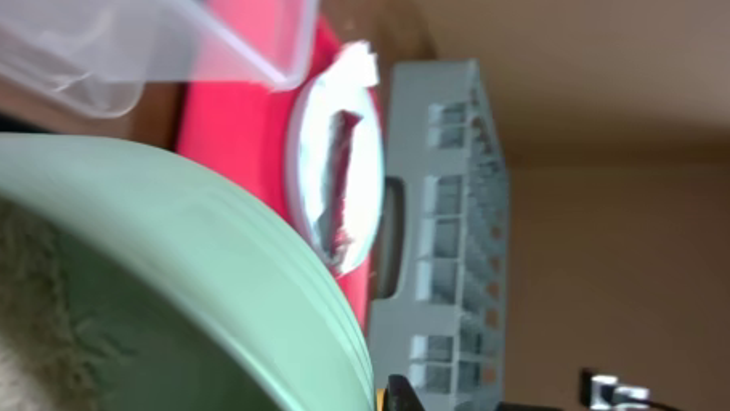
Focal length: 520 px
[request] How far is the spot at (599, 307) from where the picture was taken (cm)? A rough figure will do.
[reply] About 103 centimetres.
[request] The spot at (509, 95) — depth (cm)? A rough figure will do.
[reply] About 86 centimetres.
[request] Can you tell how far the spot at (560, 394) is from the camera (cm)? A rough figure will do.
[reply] About 101 centimetres.
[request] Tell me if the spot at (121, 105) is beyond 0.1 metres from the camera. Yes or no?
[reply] Yes.
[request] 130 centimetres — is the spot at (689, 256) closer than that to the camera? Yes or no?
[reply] Yes.
